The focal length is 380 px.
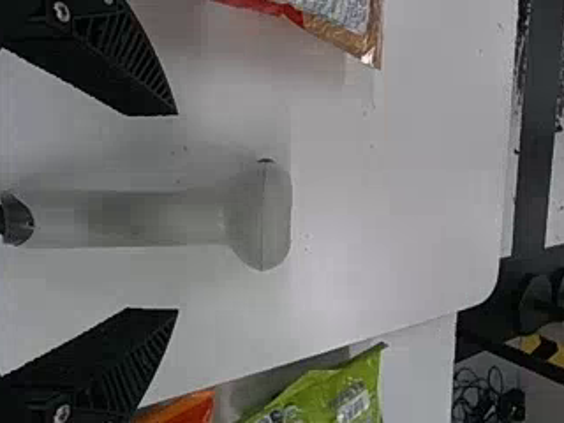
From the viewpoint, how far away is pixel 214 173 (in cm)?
27.2

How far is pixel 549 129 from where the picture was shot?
183.4 cm

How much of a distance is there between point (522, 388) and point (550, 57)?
5.636 ft

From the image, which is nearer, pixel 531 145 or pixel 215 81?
pixel 215 81

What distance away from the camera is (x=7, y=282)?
22.6 centimetres

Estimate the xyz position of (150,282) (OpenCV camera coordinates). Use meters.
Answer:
(-0.086, 0.047, 0.261)

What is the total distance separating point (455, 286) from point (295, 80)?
290mm

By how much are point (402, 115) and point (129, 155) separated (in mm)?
239

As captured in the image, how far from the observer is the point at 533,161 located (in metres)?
1.796

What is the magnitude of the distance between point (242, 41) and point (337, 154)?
0.114m

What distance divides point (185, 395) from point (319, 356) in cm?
13.7

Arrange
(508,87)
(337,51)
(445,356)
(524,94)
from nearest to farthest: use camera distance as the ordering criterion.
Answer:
(337,51), (508,87), (445,356), (524,94)

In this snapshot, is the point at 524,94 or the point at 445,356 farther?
the point at 524,94

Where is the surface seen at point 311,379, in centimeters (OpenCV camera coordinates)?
(2.7, 15.3, 34.7)

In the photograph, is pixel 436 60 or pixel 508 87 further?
pixel 508 87

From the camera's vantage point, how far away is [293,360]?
323 millimetres

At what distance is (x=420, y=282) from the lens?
38.8 centimetres

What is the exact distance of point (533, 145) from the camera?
1779 millimetres

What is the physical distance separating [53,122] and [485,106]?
40.4 centimetres

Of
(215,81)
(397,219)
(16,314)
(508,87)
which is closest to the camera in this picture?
(16,314)

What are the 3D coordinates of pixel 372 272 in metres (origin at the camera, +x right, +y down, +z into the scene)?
(0.086, 0.057, 0.354)

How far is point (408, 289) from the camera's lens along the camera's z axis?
1.248 ft

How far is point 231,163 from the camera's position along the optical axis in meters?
0.278
